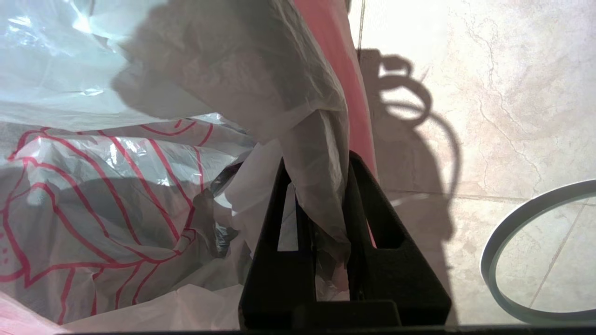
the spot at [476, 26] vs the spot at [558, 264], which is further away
spot at [558, 264]

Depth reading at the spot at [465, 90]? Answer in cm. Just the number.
34.2

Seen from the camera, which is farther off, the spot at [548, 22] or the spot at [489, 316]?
spot at [489, 316]

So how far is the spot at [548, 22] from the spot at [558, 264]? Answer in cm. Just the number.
34.1

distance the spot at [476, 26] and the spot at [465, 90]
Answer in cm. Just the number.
6.8

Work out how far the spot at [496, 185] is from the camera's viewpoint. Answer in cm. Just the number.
38.7

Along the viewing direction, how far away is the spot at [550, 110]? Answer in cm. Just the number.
34.0

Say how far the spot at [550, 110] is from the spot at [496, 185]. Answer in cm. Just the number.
10.5

